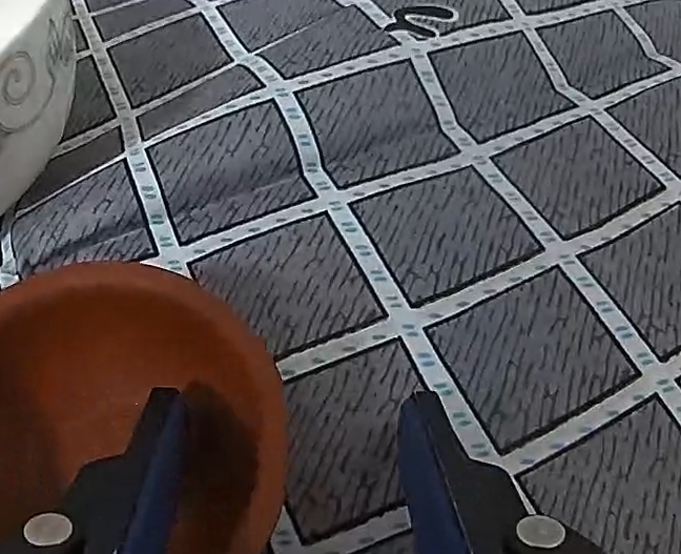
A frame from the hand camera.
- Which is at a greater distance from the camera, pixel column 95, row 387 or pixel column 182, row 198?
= pixel column 182, row 198
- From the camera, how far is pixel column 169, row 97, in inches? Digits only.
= 7.7
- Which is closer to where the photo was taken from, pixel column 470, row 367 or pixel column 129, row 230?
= pixel column 470, row 367
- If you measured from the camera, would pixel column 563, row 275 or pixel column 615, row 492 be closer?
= pixel column 615, row 492
